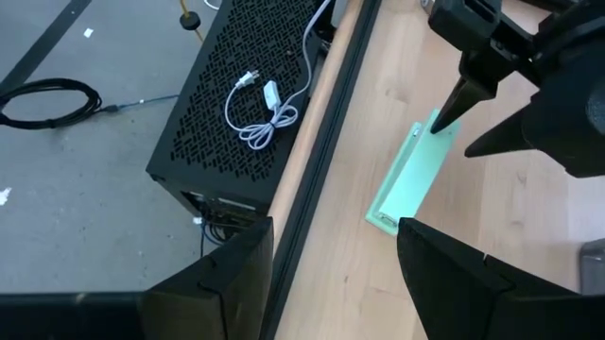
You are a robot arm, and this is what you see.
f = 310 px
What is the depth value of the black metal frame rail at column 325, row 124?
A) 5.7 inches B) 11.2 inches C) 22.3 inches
B)
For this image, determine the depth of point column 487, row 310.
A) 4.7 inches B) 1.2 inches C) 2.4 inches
C)
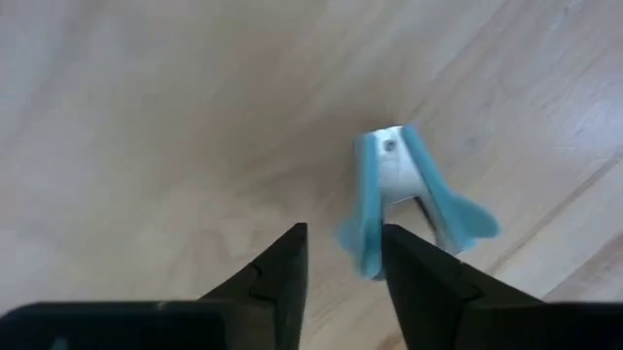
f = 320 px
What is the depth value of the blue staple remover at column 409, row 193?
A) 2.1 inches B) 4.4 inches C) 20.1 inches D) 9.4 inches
B)
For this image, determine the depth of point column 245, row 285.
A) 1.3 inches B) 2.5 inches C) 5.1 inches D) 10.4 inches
B)
